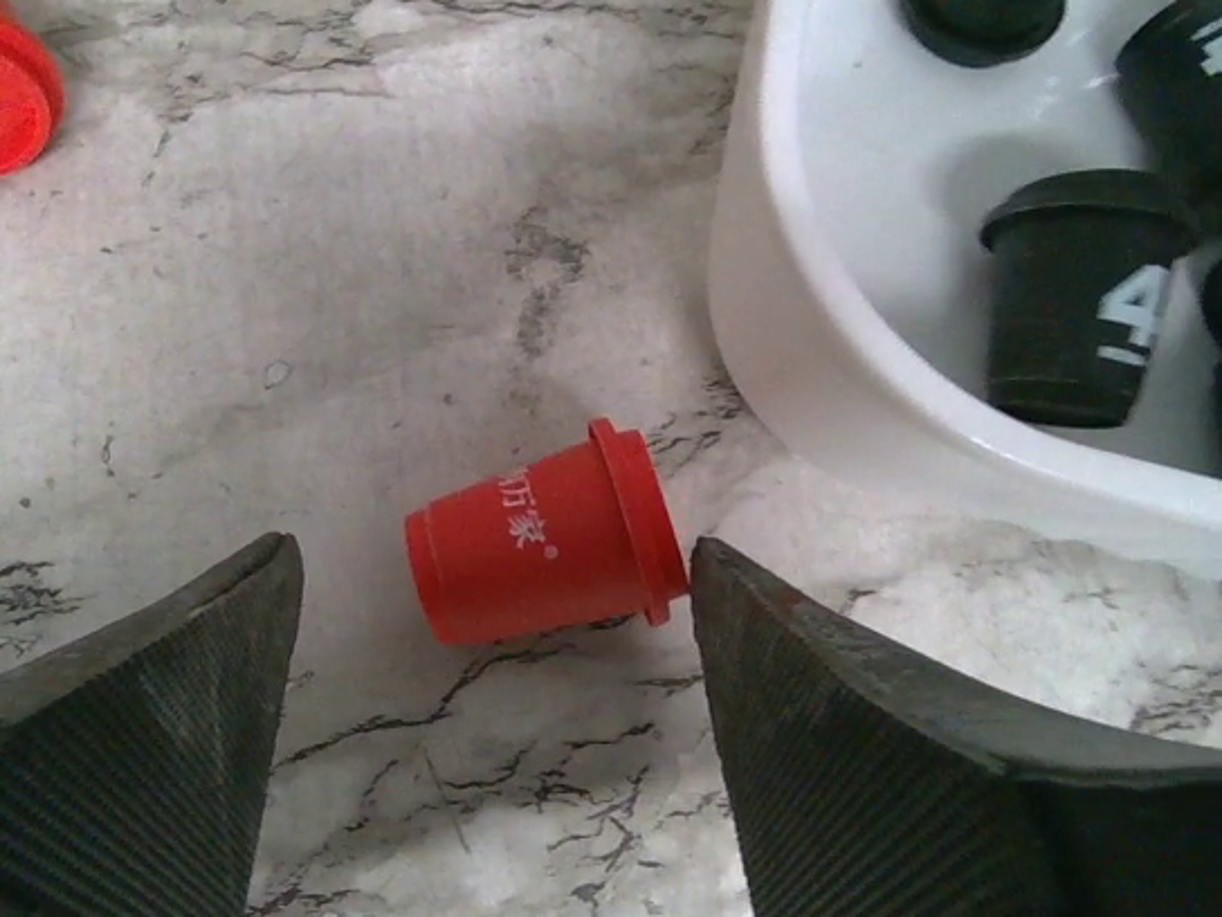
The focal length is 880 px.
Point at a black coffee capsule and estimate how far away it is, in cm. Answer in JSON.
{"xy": [1083, 243], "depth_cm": 15.6}
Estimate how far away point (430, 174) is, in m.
0.18
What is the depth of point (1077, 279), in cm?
15.6
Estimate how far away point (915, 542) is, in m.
0.17
